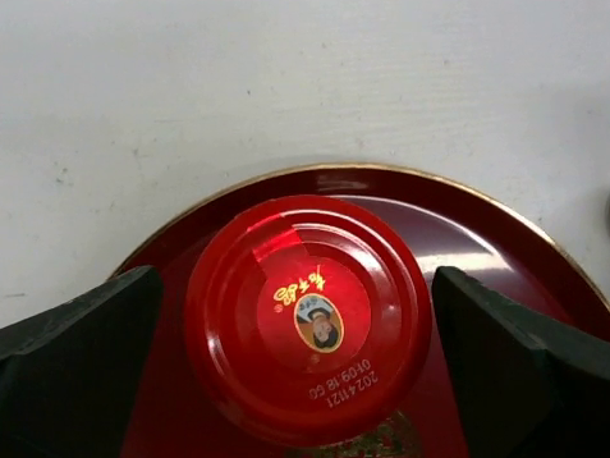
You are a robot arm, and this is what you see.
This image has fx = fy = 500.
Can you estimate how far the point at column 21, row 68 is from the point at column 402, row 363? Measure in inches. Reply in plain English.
Taking depth into account, the point at column 402, row 363 and the point at column 21, row 68 are 11.1 in apart.
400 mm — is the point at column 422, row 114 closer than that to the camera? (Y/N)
Y
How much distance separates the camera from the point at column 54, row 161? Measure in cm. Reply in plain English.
In this image, the depth of the point at column 54, row 161 is roughly 27.9 cm.
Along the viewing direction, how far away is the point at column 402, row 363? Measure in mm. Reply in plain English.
The depth of the point at column 402, row 363 is 130 mm.
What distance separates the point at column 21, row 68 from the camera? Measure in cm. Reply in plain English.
In camera coordinates, the point at column 21, row 68 has a depth of 29.0 cm.
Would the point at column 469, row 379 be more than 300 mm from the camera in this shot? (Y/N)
N
